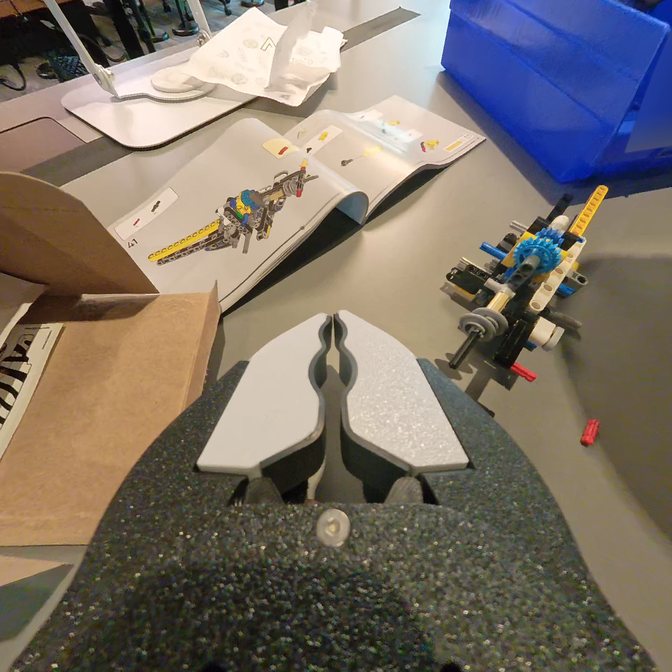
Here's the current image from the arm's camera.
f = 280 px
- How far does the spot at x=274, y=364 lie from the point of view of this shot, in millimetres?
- Approximately 94 millimetres.
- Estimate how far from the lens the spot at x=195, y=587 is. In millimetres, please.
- Around 43 millimetres.
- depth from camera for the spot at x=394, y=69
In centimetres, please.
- That's 37.8 centimetres.
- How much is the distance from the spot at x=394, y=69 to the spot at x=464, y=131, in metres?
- Somewhere around 0.169 metres.
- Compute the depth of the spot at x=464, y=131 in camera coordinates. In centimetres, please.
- Approximately 30.1 centimetres.
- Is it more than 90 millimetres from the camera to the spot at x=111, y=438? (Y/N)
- Y.
